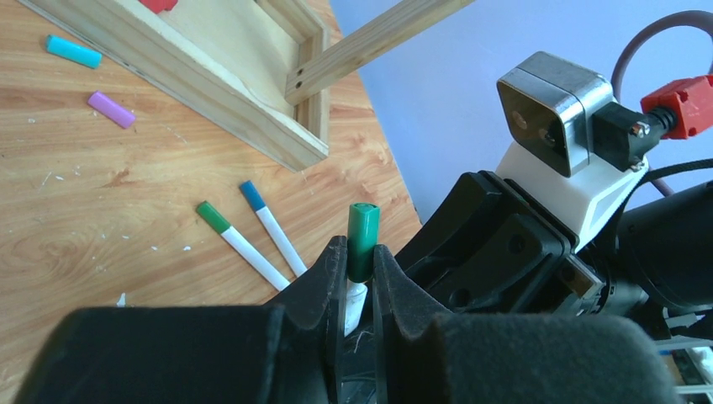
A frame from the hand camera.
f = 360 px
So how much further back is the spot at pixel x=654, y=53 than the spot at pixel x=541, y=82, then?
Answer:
0.414 meters.
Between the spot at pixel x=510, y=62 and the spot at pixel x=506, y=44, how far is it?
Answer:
0.033 meters.
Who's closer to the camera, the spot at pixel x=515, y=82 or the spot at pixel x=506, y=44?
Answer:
The spot at pixel x=515, y=82.
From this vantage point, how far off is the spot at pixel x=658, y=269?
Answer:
0.174 meters.
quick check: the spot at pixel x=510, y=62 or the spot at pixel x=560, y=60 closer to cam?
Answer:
The spot at pixel x=560, y=60.
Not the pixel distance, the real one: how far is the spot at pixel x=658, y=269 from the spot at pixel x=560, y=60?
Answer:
0.114 meters.
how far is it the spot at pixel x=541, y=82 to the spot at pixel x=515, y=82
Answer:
0.010 meters.
